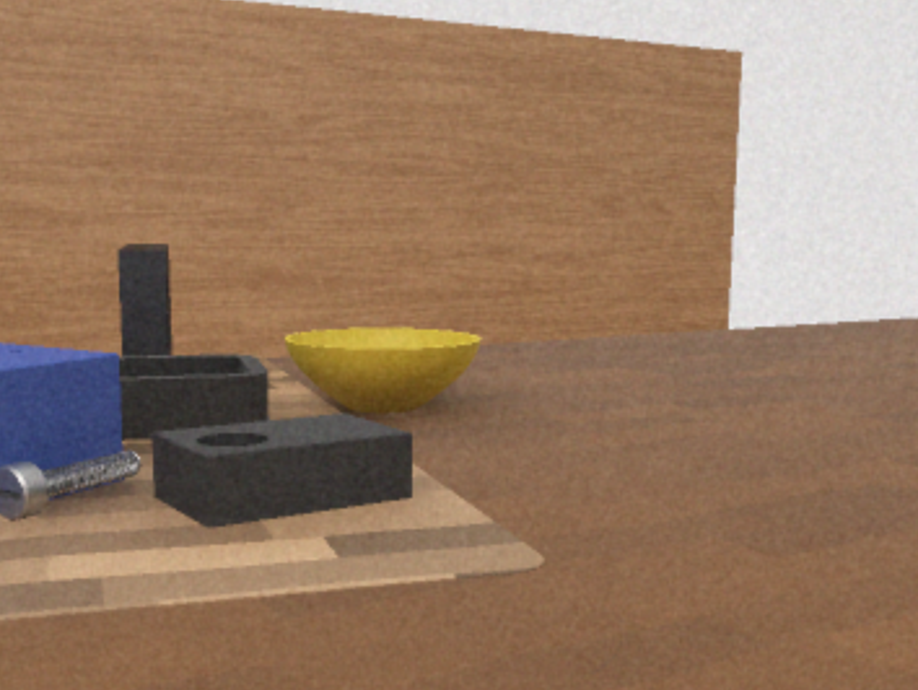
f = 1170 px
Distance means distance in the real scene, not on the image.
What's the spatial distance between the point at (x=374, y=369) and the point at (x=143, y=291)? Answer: roughly 0.133 metres
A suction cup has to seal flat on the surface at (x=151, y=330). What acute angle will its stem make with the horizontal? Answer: roughly 0 degrees
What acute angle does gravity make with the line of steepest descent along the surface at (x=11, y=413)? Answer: roughly 0 degrees
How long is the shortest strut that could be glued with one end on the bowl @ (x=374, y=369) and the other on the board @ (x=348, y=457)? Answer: roughly 0.087 metres
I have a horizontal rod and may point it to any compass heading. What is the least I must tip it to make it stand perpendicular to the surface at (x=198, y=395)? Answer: roughly 0 degrees
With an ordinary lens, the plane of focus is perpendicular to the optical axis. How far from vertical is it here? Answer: roughly 6 degrees
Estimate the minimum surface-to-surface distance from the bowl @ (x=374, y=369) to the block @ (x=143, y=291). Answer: roughly 0.065 metres
